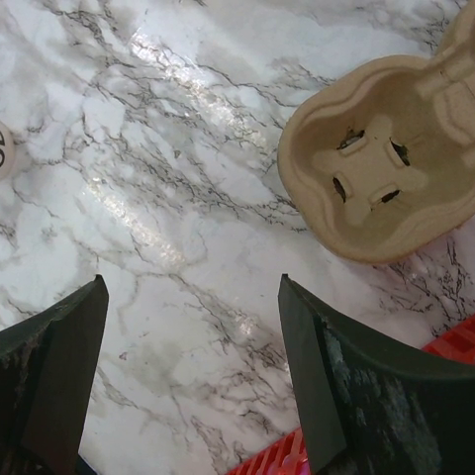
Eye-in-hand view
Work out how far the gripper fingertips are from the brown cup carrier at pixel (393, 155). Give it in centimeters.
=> 18.0
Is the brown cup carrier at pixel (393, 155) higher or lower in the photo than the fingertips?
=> higher
